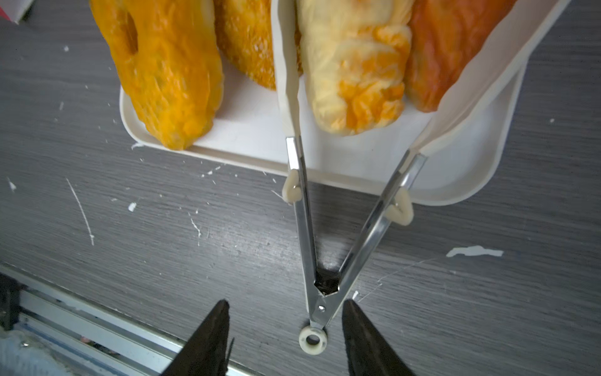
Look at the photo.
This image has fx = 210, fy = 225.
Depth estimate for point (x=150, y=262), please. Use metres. Looks like 0.221 m.
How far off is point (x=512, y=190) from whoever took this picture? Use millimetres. Close to 143 mm.
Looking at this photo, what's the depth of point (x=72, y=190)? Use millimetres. About 242 mm from the camera.
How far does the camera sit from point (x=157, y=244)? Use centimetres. Point (x=157, y=244) sits about 21.7 cm away.
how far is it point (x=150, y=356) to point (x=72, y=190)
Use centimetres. Roughly 19.5 cm in a straight line.
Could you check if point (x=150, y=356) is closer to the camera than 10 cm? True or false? false
